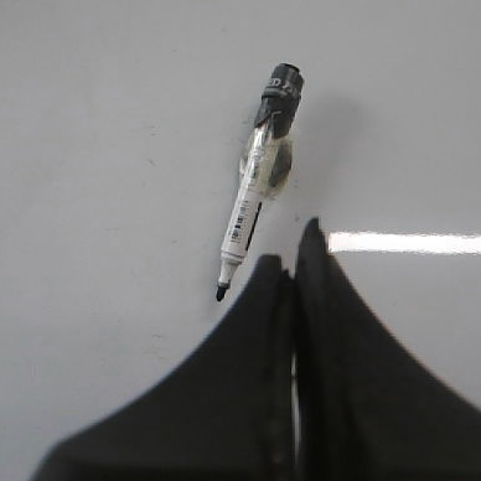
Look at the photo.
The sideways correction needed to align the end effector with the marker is 2.2 cm to the left.
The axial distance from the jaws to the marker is 21.6 cm.
